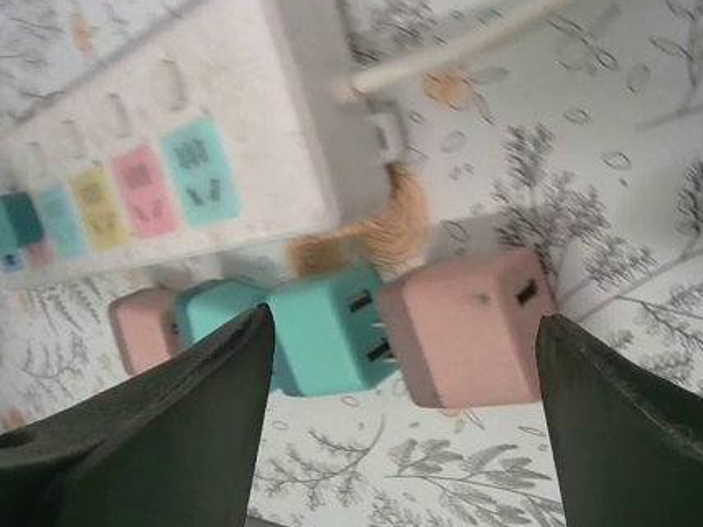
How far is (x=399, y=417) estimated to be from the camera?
0.248 m

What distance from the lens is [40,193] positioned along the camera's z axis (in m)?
0.326

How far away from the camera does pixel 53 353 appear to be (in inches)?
18.78

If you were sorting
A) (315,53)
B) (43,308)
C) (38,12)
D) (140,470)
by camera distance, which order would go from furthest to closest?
(43,308), (38,12), (315,53), (140,470)

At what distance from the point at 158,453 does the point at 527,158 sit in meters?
0.128

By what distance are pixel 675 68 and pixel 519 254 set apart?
6.2 cm

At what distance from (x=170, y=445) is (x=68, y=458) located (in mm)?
24

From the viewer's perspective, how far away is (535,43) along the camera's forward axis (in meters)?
0.163

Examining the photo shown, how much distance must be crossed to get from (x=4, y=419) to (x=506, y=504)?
54.1cm

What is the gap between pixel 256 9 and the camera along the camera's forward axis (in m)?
0.185

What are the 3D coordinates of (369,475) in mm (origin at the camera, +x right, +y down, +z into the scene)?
(8, 88, 274)

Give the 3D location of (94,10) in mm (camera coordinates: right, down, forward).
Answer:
(-115, -114, 299)

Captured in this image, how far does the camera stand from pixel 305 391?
0.775 feet

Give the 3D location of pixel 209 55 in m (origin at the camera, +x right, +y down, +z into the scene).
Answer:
(-0.044, -0.065, 0.205)

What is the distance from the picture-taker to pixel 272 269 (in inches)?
10.68

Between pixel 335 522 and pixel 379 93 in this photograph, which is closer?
pixel 379 93

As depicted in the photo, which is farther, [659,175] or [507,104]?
[507,104]

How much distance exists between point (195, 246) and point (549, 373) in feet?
0.507

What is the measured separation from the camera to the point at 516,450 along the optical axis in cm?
21.4

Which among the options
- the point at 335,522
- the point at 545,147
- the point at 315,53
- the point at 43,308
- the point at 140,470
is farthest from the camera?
the point at 43,308

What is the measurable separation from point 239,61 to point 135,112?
0.218 ft

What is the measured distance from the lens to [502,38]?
160mm
